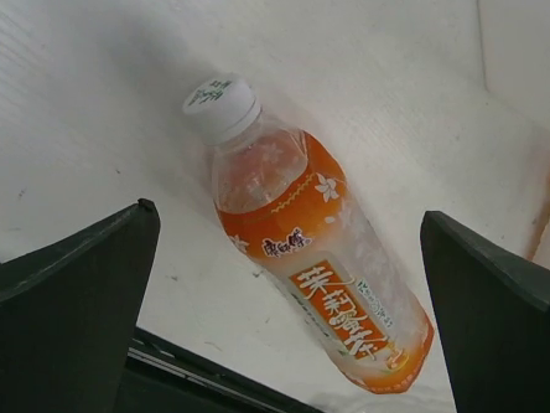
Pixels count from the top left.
- Is my hand over to the left of the white cap near [222, 107]?
- no
- Which 3D move takes the orange bottle near [288, 208] to the white cap near [222, 107], stated as camera left/right, up/down and forward/back distances? (in cm) Round it.
- left by 3 cm, up by 4 cm, back by 1 cm
